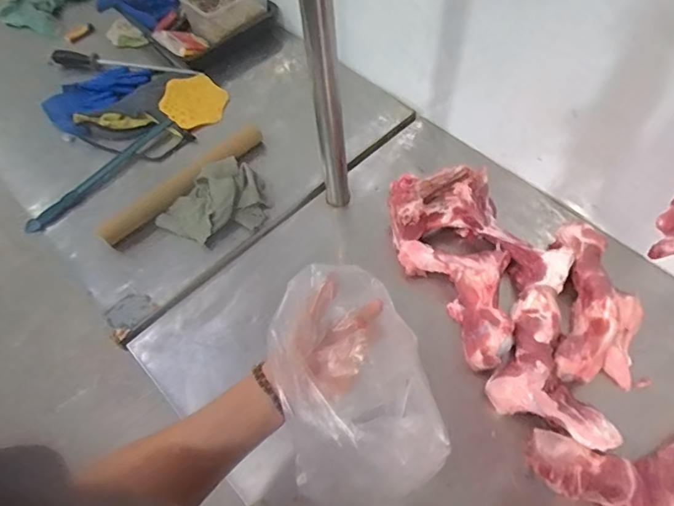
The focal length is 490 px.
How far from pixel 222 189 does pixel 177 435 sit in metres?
0.654

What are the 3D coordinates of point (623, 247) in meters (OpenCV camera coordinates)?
(0.560, -0.010, 0.958)

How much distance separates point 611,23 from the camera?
720 millimetres

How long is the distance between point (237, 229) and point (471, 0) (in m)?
0.622

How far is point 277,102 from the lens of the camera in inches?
51.04

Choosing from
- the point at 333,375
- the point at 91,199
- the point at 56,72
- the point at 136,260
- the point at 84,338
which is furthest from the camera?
the point at 84,338

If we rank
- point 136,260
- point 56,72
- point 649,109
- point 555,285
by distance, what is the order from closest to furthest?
1. point 649,109
2. point 555,285
3. point 136,260
4. point 56,72

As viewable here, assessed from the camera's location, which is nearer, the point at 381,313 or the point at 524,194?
the point at 381,313

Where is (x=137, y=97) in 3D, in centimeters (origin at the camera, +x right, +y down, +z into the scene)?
(-52.2, -40.6, 128.3)

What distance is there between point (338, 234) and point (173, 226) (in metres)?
0.345

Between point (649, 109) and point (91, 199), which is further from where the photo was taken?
point (91, 199)

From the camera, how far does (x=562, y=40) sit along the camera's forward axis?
0.807m

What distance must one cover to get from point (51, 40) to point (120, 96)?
0.440 meters

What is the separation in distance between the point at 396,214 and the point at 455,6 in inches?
16.02

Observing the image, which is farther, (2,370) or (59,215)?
(2,370)

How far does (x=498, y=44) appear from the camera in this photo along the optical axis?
3.004 feet

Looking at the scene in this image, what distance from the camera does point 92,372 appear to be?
1.626m

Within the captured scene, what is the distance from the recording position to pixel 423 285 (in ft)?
3.007

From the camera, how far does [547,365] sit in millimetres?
767

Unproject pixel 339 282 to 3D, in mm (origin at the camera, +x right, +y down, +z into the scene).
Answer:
(3, 30, 512)

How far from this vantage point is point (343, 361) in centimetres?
48.2

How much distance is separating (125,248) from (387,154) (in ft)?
2.019

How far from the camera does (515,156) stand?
1032mm
